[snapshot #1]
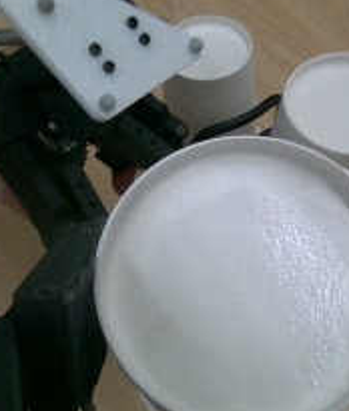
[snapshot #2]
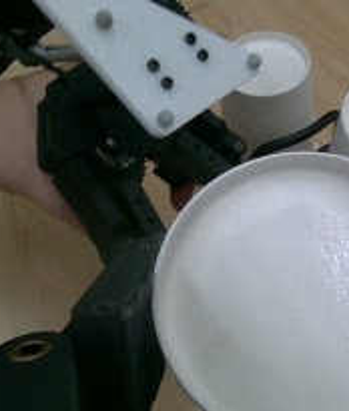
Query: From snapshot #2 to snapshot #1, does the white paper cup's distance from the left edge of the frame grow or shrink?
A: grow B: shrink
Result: B
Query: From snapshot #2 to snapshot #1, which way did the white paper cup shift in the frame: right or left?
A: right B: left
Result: B
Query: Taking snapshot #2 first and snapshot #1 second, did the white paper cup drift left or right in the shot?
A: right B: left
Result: B
